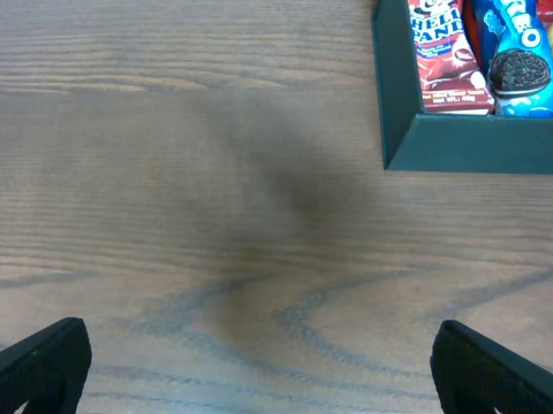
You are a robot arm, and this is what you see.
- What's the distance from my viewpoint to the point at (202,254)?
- 29.6 cm
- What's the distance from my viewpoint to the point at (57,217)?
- 30.8 cm
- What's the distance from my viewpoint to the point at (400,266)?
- 29.2 cm
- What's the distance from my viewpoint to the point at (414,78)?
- 27.2 cm
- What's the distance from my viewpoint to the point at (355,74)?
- 36.3 cm
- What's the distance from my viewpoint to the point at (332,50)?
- 37.5 cm
